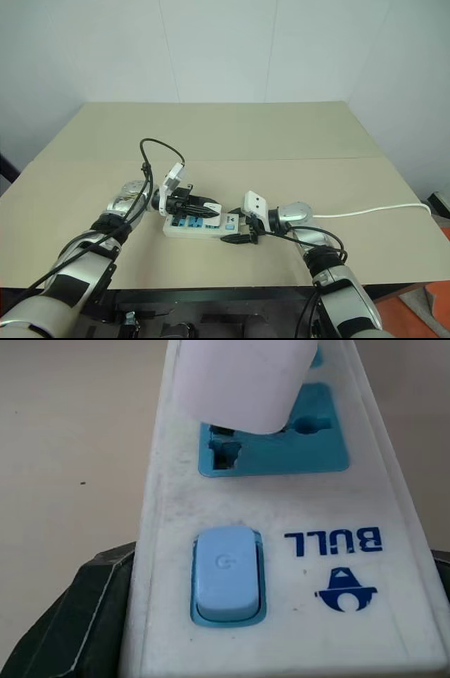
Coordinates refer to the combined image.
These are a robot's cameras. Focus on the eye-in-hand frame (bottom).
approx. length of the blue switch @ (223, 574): 18 millimeters
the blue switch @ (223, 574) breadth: 12 millimeters
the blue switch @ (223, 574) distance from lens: 72 millimeters
